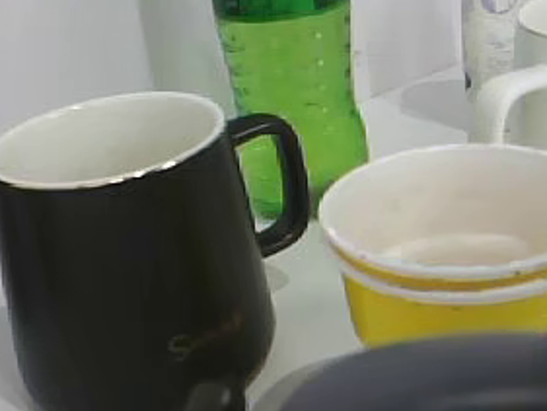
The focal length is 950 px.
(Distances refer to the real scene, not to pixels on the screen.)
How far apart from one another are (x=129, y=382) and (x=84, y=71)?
0.689 feet

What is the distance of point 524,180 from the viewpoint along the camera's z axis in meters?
0.259

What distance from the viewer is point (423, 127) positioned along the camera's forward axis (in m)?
0.520

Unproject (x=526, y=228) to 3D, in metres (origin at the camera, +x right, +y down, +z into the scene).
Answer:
(0.067, 0.006, 0.256)

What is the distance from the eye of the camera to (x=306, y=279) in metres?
0.382

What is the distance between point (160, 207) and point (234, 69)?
0.492 feet

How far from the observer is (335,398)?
8.4cm

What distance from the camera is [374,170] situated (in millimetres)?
260

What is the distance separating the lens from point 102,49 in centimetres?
46.6

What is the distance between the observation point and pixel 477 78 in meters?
0.495

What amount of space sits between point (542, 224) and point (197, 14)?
0.284 metres

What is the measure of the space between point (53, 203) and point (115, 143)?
6.8 cm

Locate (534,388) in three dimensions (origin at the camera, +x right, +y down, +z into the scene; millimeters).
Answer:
(21, 15, 80)

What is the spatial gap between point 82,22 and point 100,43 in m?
0.014

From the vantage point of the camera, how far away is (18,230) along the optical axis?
29.1cm

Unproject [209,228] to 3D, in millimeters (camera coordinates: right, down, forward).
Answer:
(-20, 7, 294)

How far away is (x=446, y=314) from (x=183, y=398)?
11.5 cm

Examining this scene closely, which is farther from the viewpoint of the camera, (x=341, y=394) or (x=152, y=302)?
(x=152, y=302)

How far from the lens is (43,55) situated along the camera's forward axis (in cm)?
44.8
